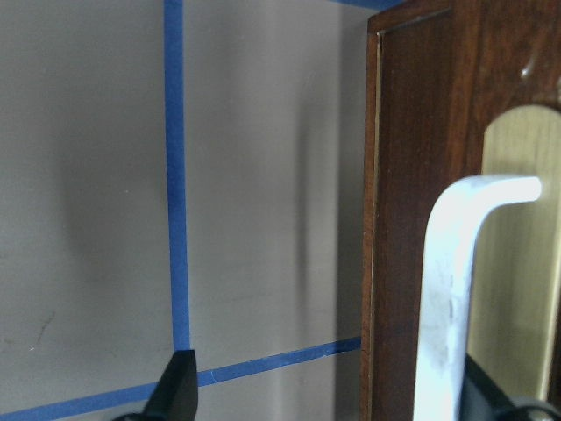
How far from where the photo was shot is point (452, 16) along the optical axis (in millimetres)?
199

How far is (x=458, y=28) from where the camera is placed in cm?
18.8

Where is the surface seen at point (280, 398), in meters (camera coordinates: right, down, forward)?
(-0.001, 0.131, 0.287)

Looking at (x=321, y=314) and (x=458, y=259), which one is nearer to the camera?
(x=458, y=259)

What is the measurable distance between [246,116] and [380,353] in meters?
0.185

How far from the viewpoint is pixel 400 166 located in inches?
9.84

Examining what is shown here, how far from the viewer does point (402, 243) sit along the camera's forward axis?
0.836 feet

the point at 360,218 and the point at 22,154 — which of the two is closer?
the point at 22,154

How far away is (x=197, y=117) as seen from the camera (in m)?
0.231

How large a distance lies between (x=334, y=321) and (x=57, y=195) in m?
0.197

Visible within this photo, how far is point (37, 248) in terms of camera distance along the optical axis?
207mm

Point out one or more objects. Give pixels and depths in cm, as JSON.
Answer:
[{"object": "white handle", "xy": [456, 289], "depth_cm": 12.5}]

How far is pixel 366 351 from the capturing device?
11.80 inches

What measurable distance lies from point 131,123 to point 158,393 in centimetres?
14.8

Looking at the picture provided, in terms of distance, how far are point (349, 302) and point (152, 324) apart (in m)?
0.139

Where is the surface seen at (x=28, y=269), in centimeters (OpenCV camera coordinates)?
(-13.0, 2.9, 20.7)

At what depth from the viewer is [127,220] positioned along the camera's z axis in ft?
0.734
